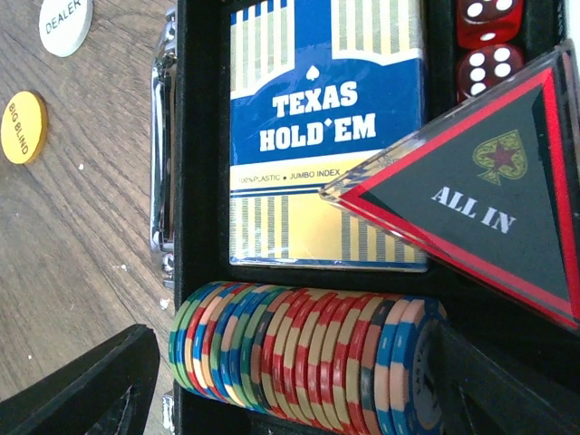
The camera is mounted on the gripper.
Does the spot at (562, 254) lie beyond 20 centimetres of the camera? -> No
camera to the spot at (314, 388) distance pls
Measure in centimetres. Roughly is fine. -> 9 centimetres
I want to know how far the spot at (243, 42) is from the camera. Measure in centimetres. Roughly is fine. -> 12 centimetres
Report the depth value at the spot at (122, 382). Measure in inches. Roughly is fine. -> 3 inches
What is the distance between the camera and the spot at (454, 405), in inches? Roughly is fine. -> 3 inches
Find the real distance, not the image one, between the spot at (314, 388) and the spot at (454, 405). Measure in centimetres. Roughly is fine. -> 3 centimetres
